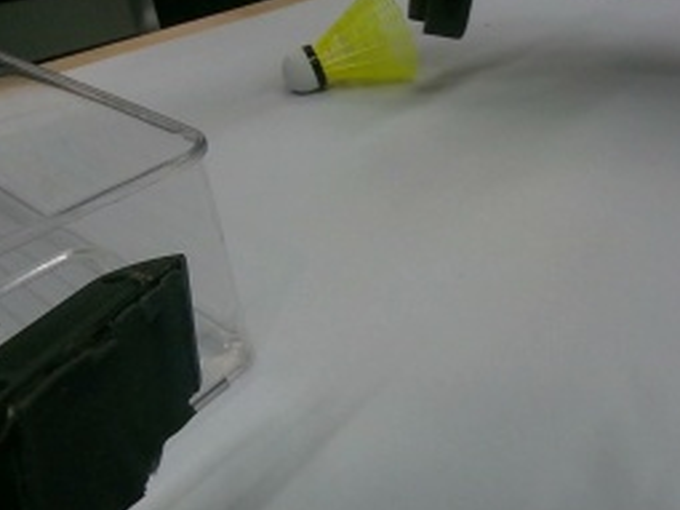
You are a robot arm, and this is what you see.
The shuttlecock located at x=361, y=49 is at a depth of 37.6 cm.
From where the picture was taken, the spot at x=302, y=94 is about 38.1 cm away.
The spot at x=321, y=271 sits 23.3 cm from the camera.
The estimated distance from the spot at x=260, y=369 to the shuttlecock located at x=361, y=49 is 25.2 cm.
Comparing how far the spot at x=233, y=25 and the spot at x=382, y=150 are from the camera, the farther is the spot at x=233, y=25.
